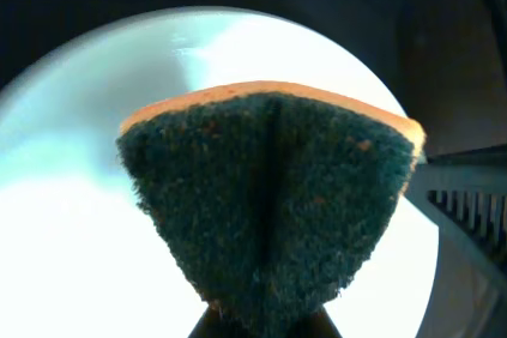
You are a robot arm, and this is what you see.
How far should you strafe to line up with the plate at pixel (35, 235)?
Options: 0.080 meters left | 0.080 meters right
0.080 meters left
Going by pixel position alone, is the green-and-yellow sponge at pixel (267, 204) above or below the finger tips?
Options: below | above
above
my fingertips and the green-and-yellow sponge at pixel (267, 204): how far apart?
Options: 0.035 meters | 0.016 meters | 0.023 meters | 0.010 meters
0.035 meters
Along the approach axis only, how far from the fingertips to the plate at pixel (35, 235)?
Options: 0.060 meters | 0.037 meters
0.037 meters
